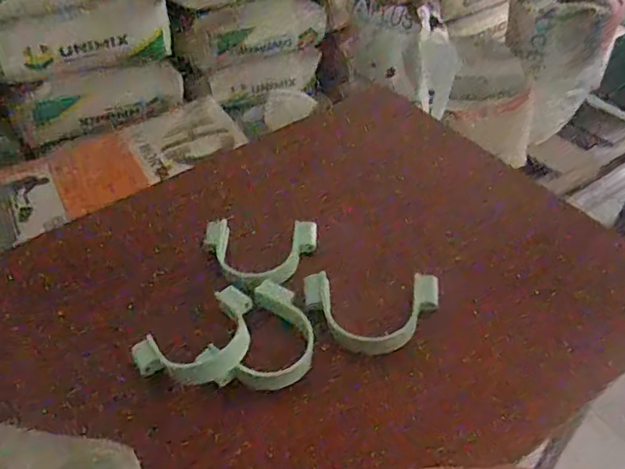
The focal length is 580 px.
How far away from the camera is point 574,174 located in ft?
5.74

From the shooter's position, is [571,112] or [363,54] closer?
[363,54]

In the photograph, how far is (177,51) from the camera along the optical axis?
1276 mm

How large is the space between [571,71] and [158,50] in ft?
3.58

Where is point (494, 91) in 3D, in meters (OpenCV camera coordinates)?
(0.554, -0.435, 1.750)

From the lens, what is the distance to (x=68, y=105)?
1.21 meters

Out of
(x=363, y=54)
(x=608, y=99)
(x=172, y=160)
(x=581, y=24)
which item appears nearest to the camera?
(x=172, y=160)

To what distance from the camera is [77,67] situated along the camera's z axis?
3.933ft

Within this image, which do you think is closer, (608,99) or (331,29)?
(331,29)

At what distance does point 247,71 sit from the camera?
1337mm

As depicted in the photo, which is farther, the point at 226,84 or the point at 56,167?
the point at 226,84

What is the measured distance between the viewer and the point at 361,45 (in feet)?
3.79

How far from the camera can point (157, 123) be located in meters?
1.13

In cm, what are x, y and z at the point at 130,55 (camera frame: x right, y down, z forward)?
(-39.1, -38.7, 124.1)

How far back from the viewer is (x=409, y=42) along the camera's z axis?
3.591ft

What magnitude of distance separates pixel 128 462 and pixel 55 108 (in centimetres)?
95.9

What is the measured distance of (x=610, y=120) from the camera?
169.9 cm

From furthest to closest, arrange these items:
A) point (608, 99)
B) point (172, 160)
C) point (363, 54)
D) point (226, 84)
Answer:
point (608, 99) > point (226, 84) > point (363, 54) > point (172, 160)

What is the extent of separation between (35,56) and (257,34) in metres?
0.47

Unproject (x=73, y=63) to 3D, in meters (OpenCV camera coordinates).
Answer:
(-0.498, -0.357, 1.199)

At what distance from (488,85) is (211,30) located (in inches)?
35.31

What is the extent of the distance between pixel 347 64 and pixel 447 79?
209 millimetres

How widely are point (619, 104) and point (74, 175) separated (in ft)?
4.89
